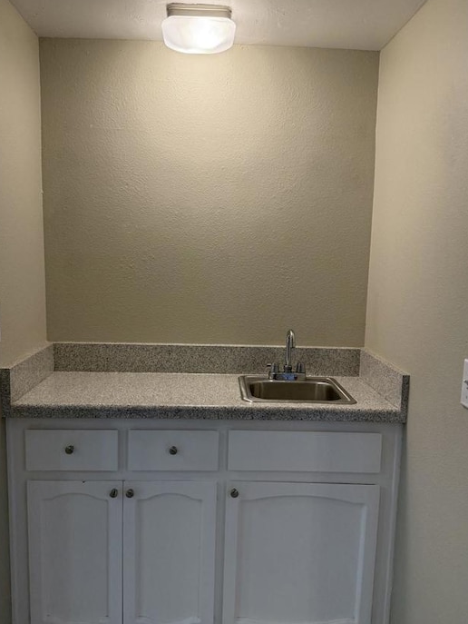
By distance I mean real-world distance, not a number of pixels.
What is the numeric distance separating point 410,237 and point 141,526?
4.17 feet

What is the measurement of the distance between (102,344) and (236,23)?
1257 millimetres

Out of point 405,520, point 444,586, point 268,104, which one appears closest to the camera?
point 444,586

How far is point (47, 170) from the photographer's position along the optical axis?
2.04 metres

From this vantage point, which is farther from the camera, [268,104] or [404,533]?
[268,104]

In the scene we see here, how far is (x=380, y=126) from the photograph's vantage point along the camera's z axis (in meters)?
2.05

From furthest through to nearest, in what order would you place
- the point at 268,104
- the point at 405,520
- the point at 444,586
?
1. the point at 268,104
2. the point at 405,520
3. the point at 444,586

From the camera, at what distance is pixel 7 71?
5.54ft

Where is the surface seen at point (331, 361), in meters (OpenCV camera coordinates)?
(0.39, 0.20, 2.16)

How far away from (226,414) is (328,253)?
829 mm

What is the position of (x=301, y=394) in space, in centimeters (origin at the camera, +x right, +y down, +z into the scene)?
(26, 32, 207)

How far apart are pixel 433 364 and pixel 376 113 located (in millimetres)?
1075

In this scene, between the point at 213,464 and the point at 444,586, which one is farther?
the point at 213,464

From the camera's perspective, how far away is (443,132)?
1.50 meters

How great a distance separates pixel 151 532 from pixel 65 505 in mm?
291

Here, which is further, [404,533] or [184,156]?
[184,156]

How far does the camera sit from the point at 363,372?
212 centimetres

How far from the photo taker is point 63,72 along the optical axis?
2.00 metres

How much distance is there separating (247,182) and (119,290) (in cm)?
66

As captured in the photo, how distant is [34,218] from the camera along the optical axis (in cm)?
196

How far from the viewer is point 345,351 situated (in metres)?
2.16

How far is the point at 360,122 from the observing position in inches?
82.2

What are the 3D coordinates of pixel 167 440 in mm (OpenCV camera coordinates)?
(-213, 412, 1681)
